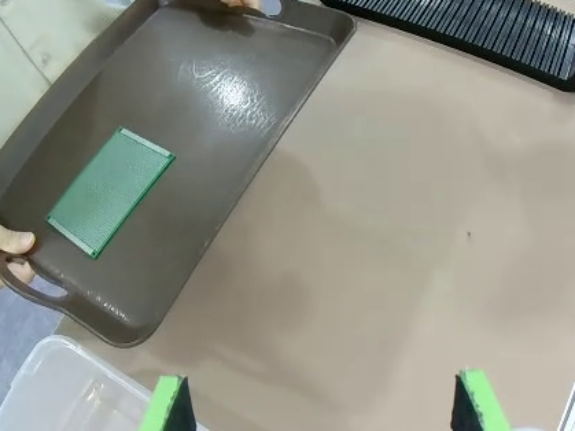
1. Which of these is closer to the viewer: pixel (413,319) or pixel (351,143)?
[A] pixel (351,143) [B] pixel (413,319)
[B] pixel (413,319)
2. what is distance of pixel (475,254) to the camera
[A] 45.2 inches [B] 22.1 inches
[B] 22.1 inches
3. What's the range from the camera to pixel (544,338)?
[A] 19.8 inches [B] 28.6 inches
[A] 19.8 inches
